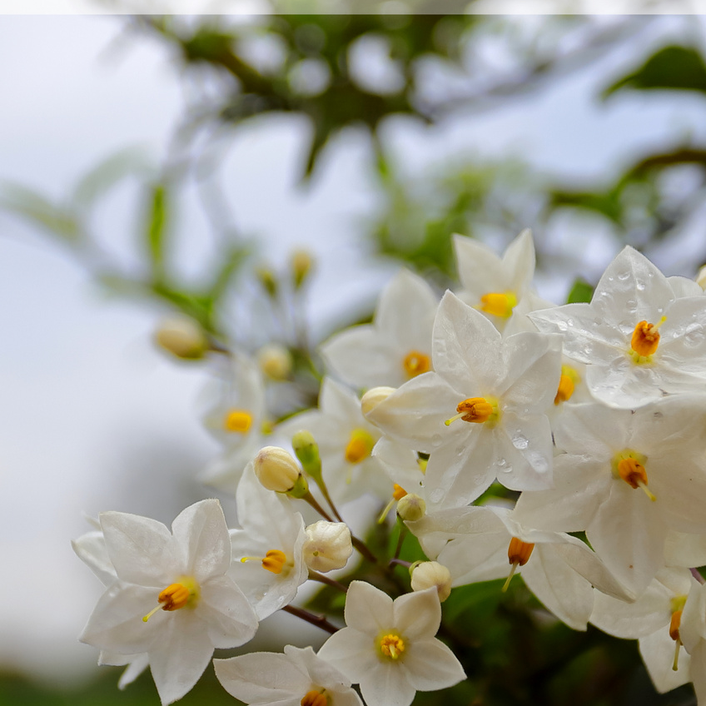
Distance of the white flower at <634, 482> from the lens? Reply in plain English.
I'd say 11.5 centimetres.

depth from camera for pixel <551, 521>
Reply in plain English.
I'd say 12.0 centimetres.

What's the camera's distance to pixel <441, 492>? Reply in plain English.
About 12.3 centimetres from the camera.

Any idea how far the white flower at <634, 482> is from pixel <345, 685>? Reply in plain English.
Close to 4.1 centimetres.

